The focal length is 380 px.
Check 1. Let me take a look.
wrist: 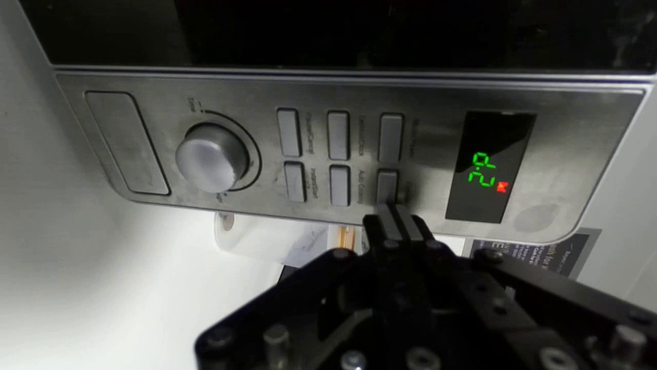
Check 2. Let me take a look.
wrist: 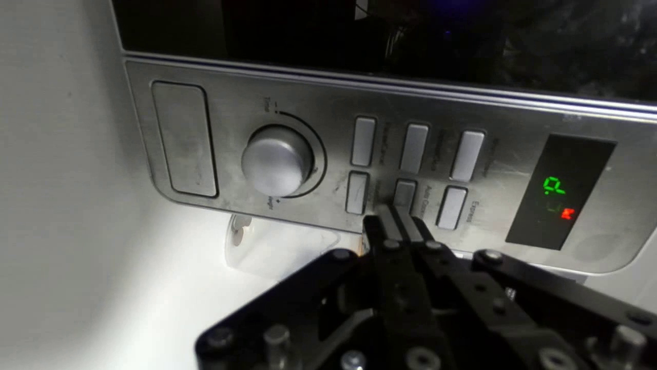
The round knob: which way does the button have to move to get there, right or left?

Left

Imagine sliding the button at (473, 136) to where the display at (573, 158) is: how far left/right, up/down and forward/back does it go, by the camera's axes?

38mm right; 9mm down; 3mm back

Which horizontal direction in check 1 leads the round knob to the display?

Right

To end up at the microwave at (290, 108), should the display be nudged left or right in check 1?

Left

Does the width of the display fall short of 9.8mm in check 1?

No

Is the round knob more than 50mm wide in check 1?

No

